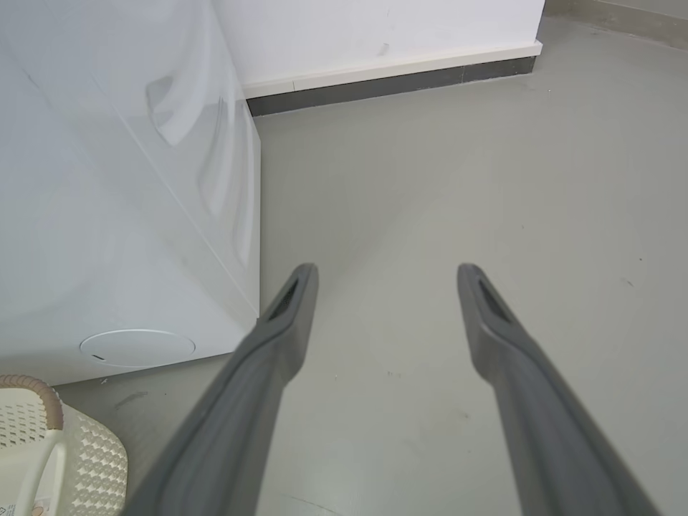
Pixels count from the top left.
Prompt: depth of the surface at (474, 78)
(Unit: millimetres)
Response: 817

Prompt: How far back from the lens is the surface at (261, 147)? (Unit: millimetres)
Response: 786

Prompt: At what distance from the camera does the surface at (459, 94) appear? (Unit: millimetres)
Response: 801

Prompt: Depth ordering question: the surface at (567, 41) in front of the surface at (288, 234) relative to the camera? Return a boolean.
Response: false

